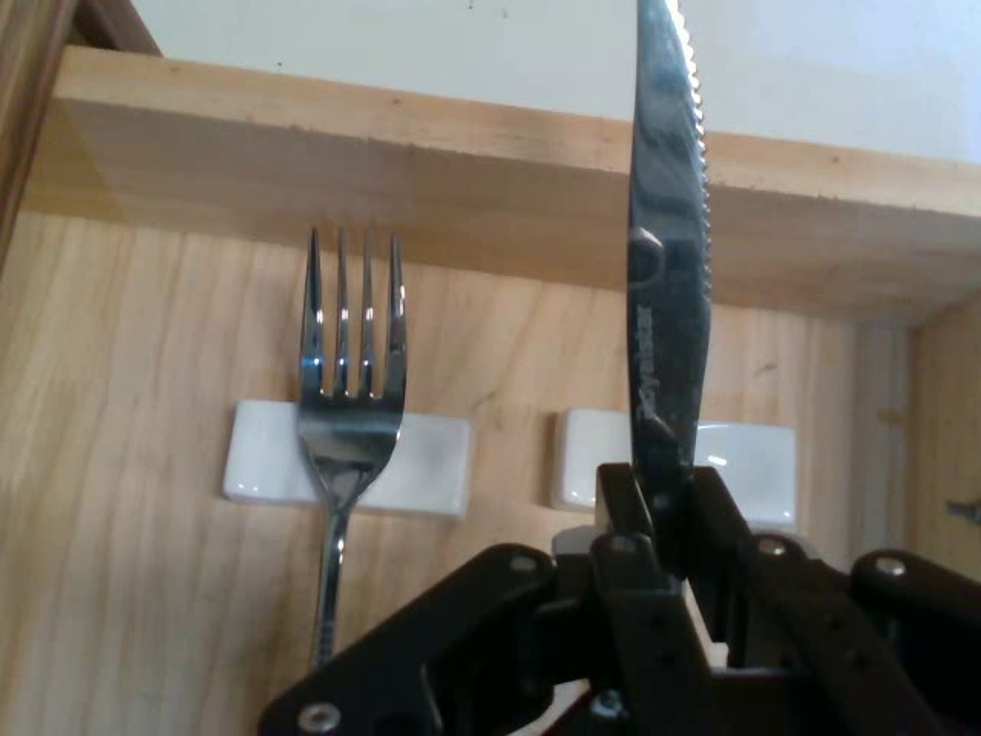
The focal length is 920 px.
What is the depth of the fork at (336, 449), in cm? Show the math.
True size: about 2.8 cm
Opposite edges: (299, 447), (392, 452)
Apparent size = sqrt((392 - 299)^2 + (452 - 447)^2) = 93 px
Depth = focal length * true size / apparent size = 920 * 2.8 / 93 = 27.7 cm
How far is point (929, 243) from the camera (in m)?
0.253
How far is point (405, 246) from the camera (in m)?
0.305
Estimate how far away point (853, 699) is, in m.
0.096
